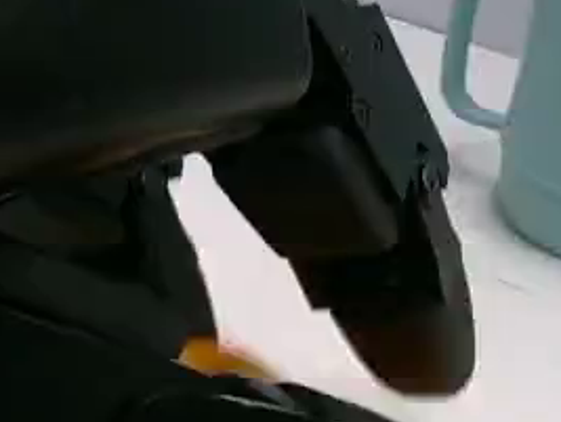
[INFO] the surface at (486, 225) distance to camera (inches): 11.7
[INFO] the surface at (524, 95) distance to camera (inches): 11.2
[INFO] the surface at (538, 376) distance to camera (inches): 8.7
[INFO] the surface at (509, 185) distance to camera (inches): 11.7
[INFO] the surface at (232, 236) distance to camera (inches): 11.1
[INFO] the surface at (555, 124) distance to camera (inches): 10.6
